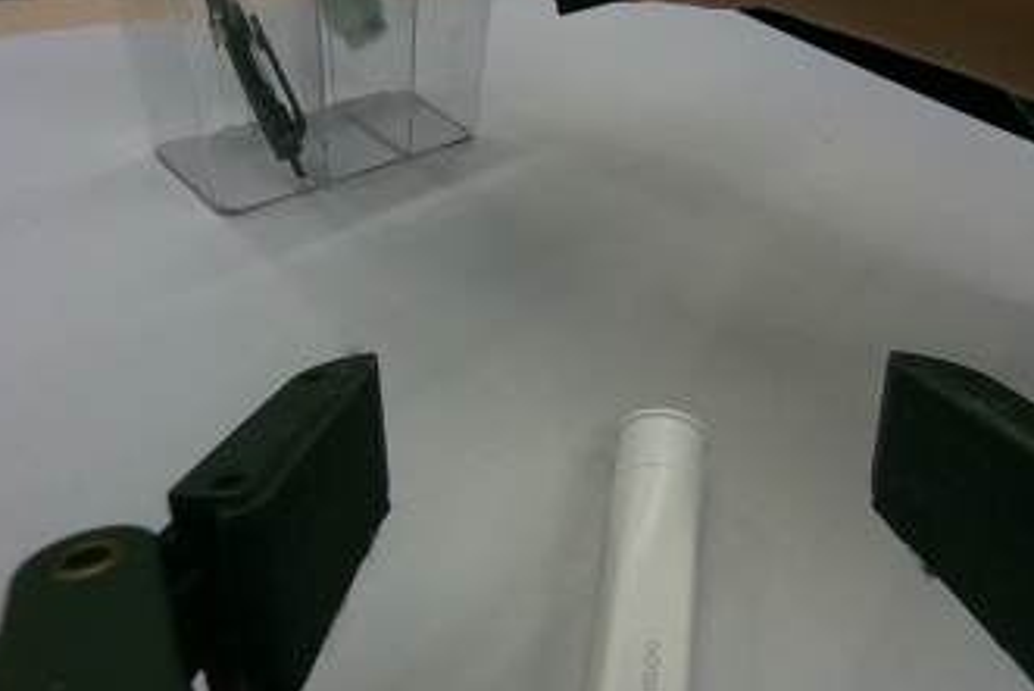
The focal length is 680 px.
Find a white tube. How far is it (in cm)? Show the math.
Pixel: (651, 564)
Edge pixels: (608, 562), (695, 568)
Size in the image = √((695 − 608)² + (568 − 562)²) = 87 px
Real size ≈ 2.1 cm
Depth = focal length × real size ÷ size in the image = 680 × 2.1 ÷ 87 = 16.4 cm
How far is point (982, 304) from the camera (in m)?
0.307
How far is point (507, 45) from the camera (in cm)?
41.7
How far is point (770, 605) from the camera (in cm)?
17.7
